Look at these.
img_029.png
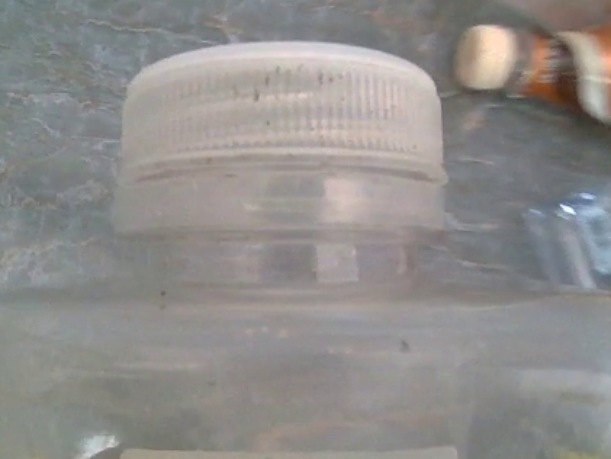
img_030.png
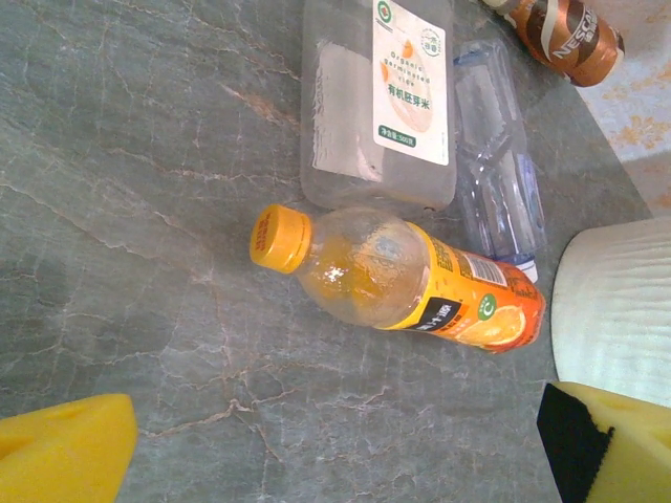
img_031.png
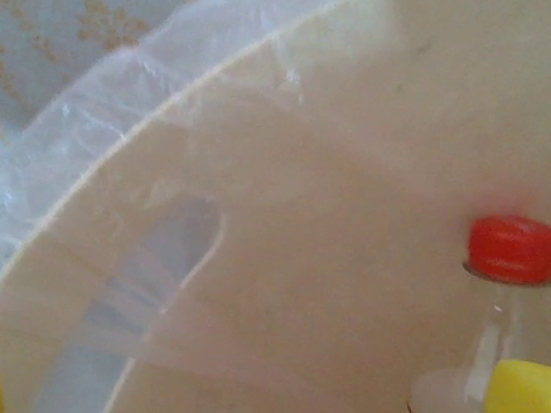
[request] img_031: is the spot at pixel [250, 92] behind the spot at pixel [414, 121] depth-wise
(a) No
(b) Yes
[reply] a
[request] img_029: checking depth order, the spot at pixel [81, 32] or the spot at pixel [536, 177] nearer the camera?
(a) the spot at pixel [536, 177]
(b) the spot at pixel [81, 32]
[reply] b
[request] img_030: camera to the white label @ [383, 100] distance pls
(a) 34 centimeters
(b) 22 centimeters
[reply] b
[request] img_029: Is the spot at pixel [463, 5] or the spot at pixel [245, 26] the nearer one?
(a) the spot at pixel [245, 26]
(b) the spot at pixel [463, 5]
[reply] a
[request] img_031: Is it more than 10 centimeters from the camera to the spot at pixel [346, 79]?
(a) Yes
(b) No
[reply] a
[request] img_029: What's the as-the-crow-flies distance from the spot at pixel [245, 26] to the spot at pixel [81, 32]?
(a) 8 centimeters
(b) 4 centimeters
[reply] a
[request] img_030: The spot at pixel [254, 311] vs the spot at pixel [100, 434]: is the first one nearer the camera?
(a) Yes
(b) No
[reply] b
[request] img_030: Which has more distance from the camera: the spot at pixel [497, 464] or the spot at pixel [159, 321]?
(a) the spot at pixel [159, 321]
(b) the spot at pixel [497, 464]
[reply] b
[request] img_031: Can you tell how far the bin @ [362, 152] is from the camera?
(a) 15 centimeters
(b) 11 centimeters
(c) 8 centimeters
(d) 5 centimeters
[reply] a
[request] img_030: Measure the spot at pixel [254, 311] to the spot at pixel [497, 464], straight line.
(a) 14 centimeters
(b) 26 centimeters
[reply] b
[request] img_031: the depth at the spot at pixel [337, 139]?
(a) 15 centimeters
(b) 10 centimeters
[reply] a
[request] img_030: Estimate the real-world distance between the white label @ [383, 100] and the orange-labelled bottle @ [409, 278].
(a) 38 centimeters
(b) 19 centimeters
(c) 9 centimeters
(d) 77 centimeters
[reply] c
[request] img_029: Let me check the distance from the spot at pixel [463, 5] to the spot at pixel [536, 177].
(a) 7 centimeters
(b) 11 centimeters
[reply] b
